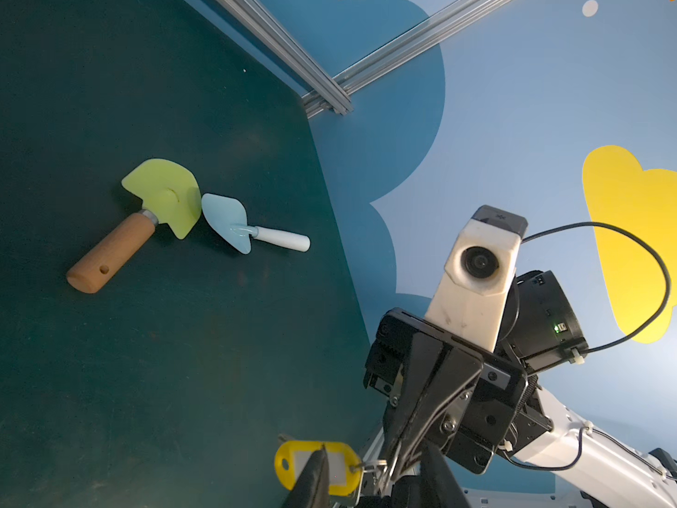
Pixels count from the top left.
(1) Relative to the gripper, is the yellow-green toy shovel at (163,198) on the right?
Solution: No.
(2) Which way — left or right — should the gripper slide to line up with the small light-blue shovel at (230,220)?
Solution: Left.
